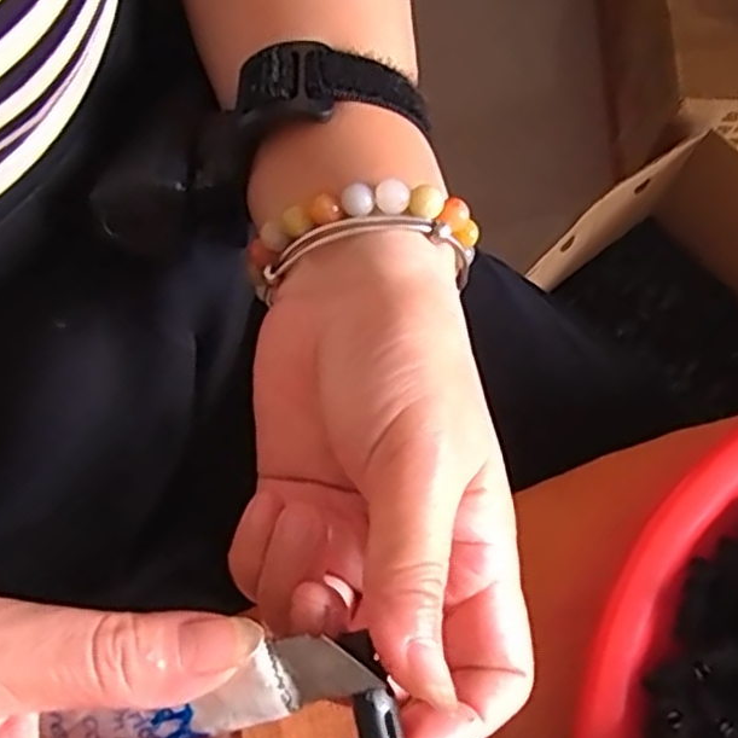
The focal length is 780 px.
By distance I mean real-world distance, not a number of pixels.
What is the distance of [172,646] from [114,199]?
140 mm

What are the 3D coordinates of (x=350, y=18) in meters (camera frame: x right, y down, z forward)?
(-0.006, -0.116, 0.257)

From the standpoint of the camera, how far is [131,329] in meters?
0.305

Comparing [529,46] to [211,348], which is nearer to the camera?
[211,348]

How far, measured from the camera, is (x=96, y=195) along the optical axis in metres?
0.247

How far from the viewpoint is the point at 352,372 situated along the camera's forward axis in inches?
7.69

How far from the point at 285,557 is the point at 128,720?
52mm

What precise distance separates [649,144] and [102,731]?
2.161ft

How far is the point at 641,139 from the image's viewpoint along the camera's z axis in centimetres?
70.7

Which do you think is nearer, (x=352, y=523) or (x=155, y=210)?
(x=352, y=523)

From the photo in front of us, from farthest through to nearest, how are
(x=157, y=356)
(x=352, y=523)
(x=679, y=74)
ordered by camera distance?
(x=679, y=74)
(x=157, y=356)
(x=352, y=523)

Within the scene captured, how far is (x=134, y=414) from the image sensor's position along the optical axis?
0.318 metres

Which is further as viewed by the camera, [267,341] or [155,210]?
[155,210]

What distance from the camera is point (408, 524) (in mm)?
181

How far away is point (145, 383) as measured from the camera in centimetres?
31.6

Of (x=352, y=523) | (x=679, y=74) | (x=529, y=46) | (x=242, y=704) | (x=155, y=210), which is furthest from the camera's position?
(x=529, y=46)

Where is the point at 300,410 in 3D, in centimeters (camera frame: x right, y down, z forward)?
(-1.9, 1.1, 21.6)

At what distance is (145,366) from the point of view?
0.313 m

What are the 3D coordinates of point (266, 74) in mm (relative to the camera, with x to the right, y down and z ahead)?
(-31, -90, 240)

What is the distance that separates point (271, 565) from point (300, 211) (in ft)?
0.325

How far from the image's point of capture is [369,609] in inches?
7.08

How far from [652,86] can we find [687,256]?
18.3cm

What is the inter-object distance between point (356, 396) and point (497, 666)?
7.9 centimetres
